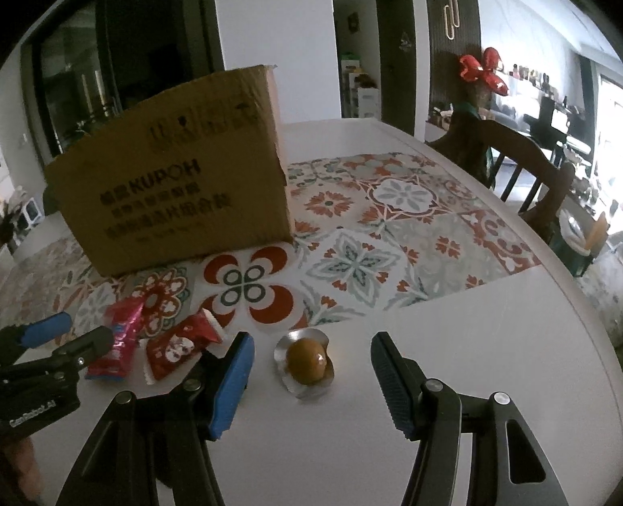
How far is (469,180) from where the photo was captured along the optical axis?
0.985 feet

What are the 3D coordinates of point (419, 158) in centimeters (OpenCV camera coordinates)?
(17.5, -15.7, 36.1)

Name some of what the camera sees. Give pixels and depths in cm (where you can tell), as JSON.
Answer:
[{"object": "tiled-pattern mat", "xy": [390, 234], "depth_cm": 22.4}, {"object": "white table", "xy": [450, 355], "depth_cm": 13.2}, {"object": "red bow", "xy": [484, 72]}, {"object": "smaller red packet", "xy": [180, 346], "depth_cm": 13.5}, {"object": "vacuum-packed brown egg", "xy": [307, 361], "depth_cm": 12.8}, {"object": "dark wooden chair", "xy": [520, 147]}]

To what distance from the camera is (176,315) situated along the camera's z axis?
6.88 inches

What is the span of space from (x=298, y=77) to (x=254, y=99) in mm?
1282

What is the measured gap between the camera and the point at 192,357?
0.143 meters

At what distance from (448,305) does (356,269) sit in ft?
0.256

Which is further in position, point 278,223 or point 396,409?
point 278,223

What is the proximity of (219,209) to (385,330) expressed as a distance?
155 mm

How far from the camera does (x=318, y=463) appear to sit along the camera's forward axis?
9.5cm

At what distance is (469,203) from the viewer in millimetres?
257

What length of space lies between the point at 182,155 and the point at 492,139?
58.4 cm

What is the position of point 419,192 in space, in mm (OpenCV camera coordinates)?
(132, -75, 278)

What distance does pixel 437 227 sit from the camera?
0.227 meters

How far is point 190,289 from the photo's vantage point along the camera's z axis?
0.195m

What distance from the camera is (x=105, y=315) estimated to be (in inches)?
6.53

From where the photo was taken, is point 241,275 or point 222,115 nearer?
point 222,115

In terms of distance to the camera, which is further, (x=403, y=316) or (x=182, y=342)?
(x=403, y=316)
